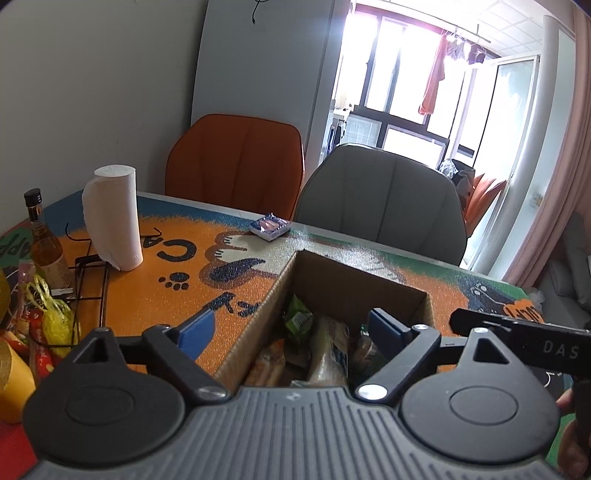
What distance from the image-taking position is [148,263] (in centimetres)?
38.0

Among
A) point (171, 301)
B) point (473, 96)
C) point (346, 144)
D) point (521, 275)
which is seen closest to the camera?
point (171, 301)

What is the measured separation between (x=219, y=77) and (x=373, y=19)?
2720mm

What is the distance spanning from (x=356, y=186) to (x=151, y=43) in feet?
2.611

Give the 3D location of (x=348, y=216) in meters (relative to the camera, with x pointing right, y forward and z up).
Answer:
(0.149, 0.730, 0.084)

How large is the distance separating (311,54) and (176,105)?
1.731 ft

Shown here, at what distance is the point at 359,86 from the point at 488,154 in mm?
1642

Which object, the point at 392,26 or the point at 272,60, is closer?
the point at 272,60

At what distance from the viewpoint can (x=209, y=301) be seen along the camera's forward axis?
34.5 centimetres

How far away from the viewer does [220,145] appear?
868 millimetres

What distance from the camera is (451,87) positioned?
2426 mm

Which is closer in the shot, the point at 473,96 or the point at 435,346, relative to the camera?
the point at 435,346

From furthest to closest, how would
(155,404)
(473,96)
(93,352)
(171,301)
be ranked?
1. (473,96)
2. (171,301)
3. (93,352)
4. (155,404)

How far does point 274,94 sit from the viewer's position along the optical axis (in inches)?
33.97

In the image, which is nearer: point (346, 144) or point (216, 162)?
point (346, 144)

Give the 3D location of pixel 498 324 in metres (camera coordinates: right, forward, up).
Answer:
(0.119, 0.122, -0.044)

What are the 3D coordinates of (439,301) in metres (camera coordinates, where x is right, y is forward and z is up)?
(0.260, 0.434, -0.096)

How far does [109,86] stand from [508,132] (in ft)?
8.141

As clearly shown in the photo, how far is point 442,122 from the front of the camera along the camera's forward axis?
2.681 metres

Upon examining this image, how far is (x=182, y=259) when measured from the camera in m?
0.408

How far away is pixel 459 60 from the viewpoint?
1864 mm

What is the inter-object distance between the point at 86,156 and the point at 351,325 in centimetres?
77.2

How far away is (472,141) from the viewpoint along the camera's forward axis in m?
2.473
